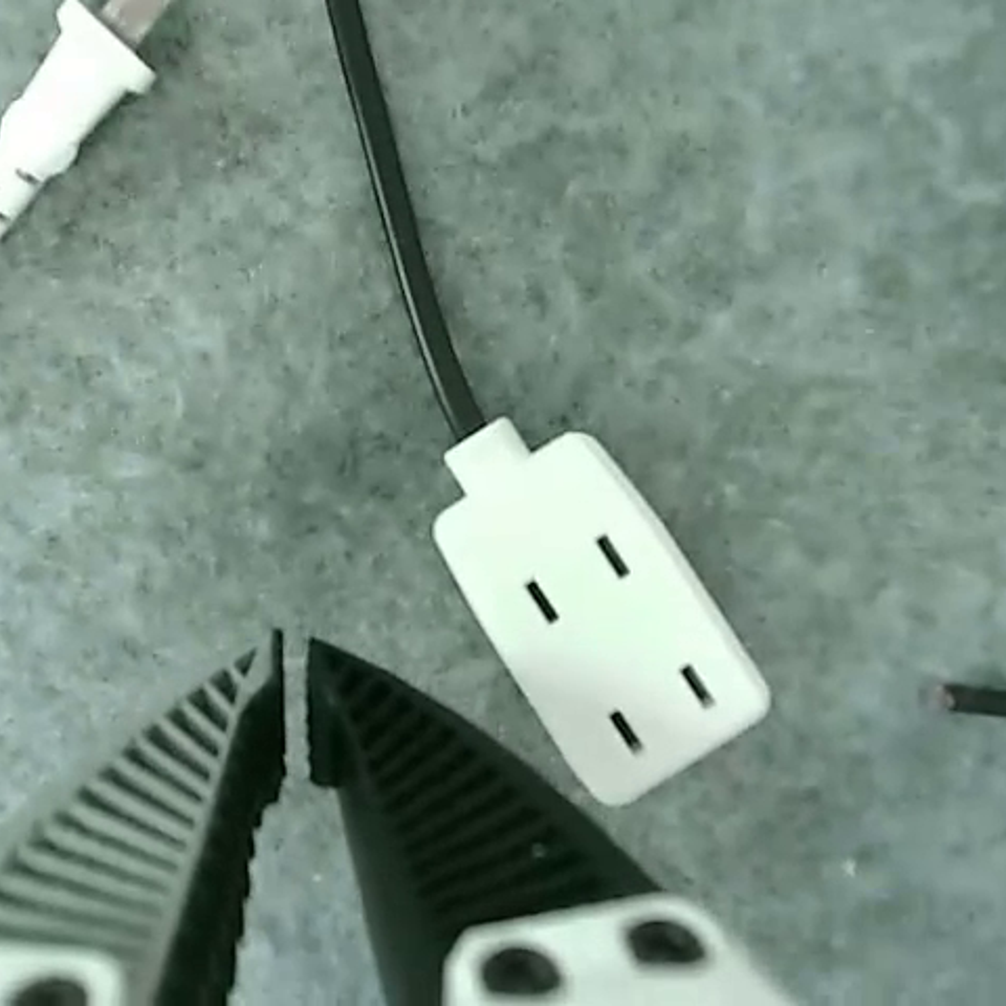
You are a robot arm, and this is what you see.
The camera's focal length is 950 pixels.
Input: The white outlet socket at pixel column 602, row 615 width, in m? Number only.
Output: 0.026
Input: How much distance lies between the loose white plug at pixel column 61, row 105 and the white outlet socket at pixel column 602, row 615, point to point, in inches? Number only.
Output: 3.6
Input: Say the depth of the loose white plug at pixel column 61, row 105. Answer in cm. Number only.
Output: 11.3
